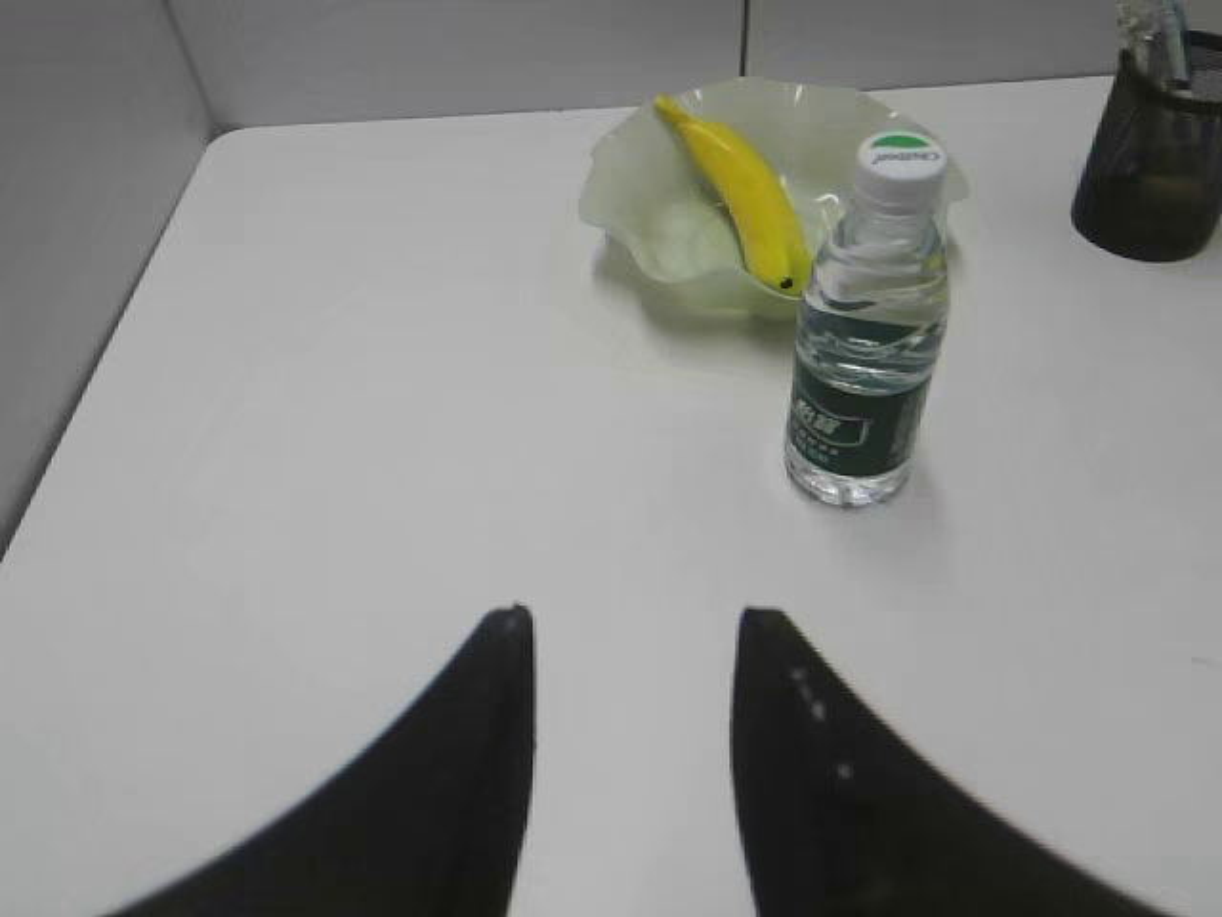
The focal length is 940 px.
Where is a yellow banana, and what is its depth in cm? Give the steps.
Pixel: (734, 174)
Edges: (718, 200), (771, 170)
Size in the image = sqrt((771 - 718)**2 + (200 - 170)**2) = 61 px
Physical size ~ 3.5 cm
Distance = focal length * physical size / size in the image = 940 * 3.5 / 61 = 53.9 cm
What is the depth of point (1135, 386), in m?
0.48
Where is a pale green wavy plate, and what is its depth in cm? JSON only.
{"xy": [631, 182], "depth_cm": 58.6}
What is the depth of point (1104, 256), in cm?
56.0
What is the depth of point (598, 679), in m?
0.38
